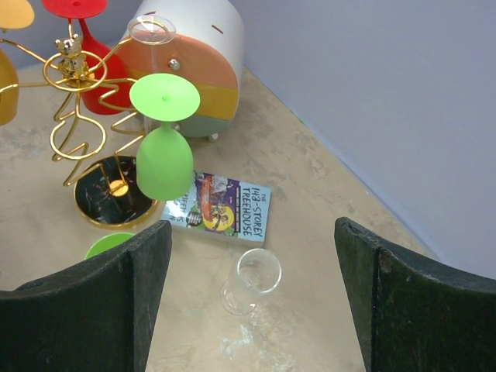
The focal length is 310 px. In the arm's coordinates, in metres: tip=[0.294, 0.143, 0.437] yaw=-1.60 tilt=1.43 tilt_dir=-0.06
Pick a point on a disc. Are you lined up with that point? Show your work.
Disc: at (164, 97)
Spot straight below the gripper: (202, 325)
Offset right in the image ≈ -0.075 m
Offset up in the image ≈ 0.200 m
Image right, in the arm's axes = (cos(yaw), sin(yaw)) = (cos(-1.60), sin(-1.60)) = (-0.029, -1.000)
Image up, in the arm's axes = (-sin(yaw), cos(yaw)) = (1.000, -0.029)
Move = offset right × image right + offset up × image up = -0.075 × (-0.029, -1.000) + 0.200 × (1.000, -0.029) = (0.202, 0.069) m
New position = tip + move = (0.294, 0.143) + (0.202, 0.069) = (0.496, 0.212) m
Length of the move = √(0.202² + 0.069²) = 0.213 m
Lined up (within 0.02 m)? 0.213 ≥ 0.02, so no
